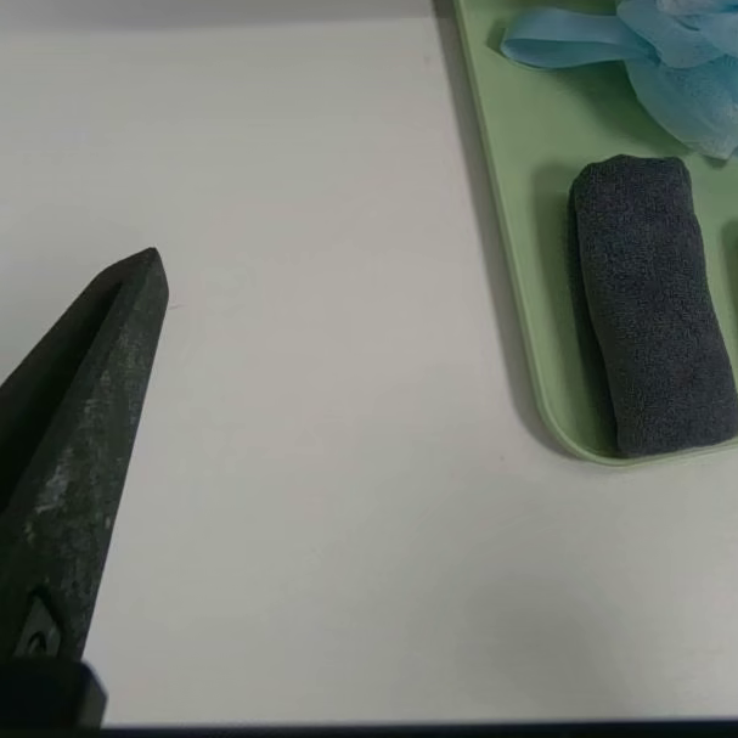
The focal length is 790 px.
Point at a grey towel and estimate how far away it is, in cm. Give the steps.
Location: (630, 195)
Opposite edges: (618, 157), (682, 448)
Apparent span = sqrt((682 - 618)^2 + (448 - 157)^2) = 298 px
Real span: about 12.5 cm
Distance from the camera = focal length * real span / apparent span = 790 * 12.5 / 298 = 33.1 cm
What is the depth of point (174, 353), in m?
0.317
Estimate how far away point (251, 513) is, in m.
0.309
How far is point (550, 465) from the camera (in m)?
0.341
